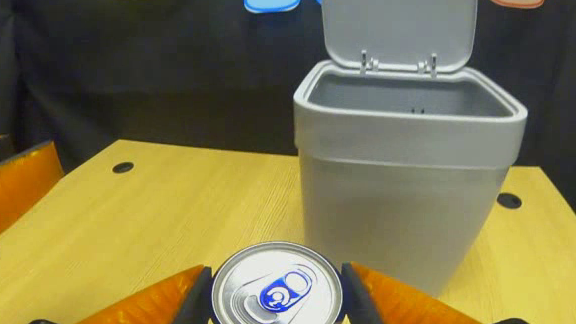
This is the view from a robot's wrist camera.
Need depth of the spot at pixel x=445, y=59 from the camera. 34.3cm
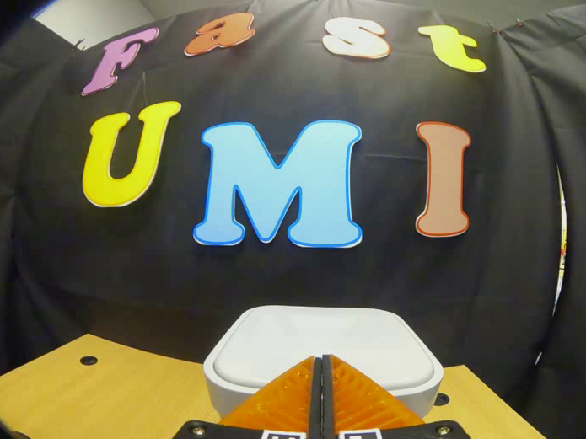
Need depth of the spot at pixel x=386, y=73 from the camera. 54.4cm
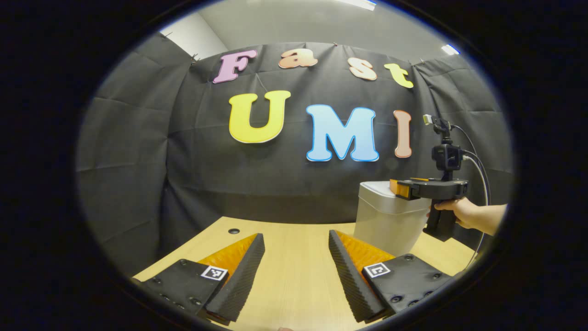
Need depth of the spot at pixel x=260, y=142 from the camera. 77.9cm
